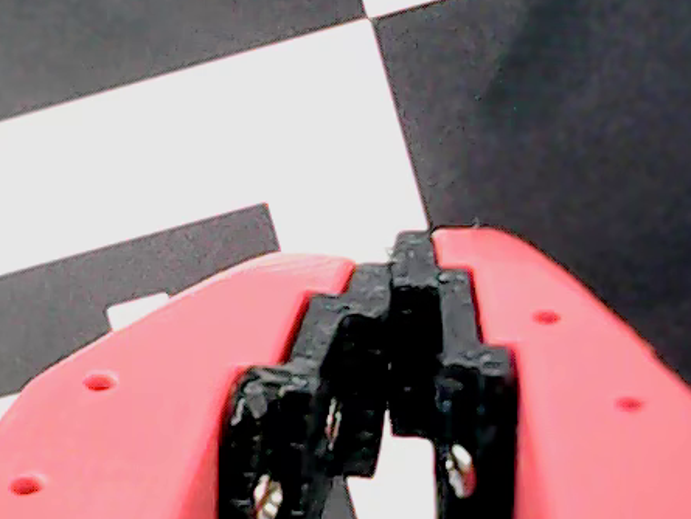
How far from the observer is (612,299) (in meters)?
0.082

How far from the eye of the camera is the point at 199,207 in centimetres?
8.5

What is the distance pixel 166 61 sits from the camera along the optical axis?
0.085m

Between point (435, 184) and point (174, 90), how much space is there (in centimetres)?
2.3

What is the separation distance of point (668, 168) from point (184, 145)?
0.040 metres

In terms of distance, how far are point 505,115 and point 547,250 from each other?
0.011 meters

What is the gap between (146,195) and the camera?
8.6 cm

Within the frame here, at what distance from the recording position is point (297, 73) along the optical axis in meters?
0.084

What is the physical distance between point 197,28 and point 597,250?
0.038 m

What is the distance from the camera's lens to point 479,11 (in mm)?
81

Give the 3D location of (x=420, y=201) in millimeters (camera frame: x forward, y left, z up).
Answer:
(83, -6, 5)

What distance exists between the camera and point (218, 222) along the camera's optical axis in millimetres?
85

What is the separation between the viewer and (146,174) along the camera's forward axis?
8.6cm

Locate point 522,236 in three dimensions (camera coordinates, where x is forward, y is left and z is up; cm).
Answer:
(8.2, -1.4, 0.2)

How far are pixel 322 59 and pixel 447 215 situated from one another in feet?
0.054

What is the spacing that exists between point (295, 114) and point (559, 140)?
22 millimetres

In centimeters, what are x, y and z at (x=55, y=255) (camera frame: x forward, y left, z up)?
(8.7, 2.5, 0.0)

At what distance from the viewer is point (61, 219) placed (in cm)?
8.7
